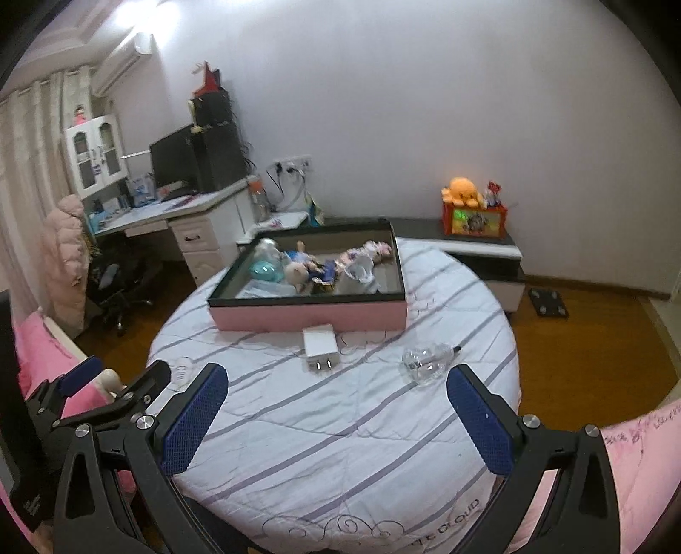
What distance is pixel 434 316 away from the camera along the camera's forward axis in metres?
0.345

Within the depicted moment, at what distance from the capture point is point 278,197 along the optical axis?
154.9cm

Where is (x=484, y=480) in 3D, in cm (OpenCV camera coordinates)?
(14.4, 18.2, 17.4)

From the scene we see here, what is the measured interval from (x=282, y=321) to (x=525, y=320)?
55.79 inches

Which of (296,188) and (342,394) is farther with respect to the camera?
(296,188)

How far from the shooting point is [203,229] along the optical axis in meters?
1.176

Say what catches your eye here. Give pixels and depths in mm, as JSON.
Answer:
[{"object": "striped table", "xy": [362, 426], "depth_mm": 237}, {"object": "pink box", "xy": [307, 318], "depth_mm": 344}]

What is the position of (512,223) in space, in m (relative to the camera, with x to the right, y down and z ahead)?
(1.043, -0.405, 1.253)

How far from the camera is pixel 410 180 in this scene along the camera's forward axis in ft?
4.269

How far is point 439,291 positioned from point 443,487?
286mm

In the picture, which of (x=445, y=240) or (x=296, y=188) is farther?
(x=296, y=188)

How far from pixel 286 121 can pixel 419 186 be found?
0.838 metres

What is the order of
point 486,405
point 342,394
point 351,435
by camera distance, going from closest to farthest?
point 486,405
point 351,435
point 342,394

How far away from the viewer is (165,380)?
0.461 ft

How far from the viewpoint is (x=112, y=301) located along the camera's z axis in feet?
4.892

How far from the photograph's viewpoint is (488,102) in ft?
2.981

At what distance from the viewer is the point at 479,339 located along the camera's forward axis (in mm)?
300

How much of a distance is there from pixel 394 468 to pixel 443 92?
4.851 ft
